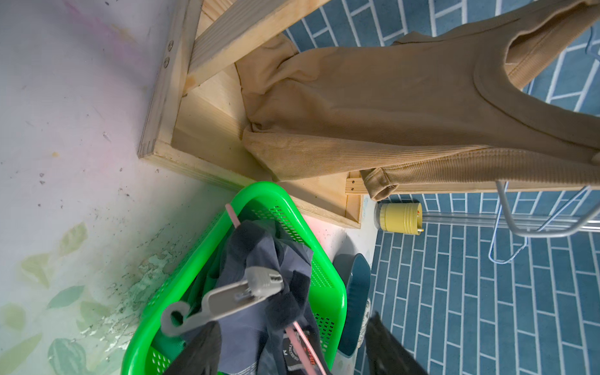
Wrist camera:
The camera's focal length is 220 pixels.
Q: Which is at a greater distance from the camera, the spot at <484, 111> or the spot at <465, 64>? Tell me briefly.
A: The spot at <465, 64> is more distant.
Q: What's the front-to-back distance from the spot at <385, 118> to the spot at <366, 199>, relative to the camera? Tell me briefly.
A: The spot at <366, 199> is 550 millimetres farther back.
Q: Figure out the depth difference between the spot at <178, 27> and the closer spot at <222, 59>
Tell me briefly.
A: It's 39 millimetres farther away.
Q: How far off is the spot at <489, 235> from whoever took this picture? Tell me briefly.
A: The depth is 794 millimetres.
Q: If I drew a straight line from the spot at <385, 118> to the spot at <489, 235>, how long would it be? Tell me briefly.
A: 802 millimetres
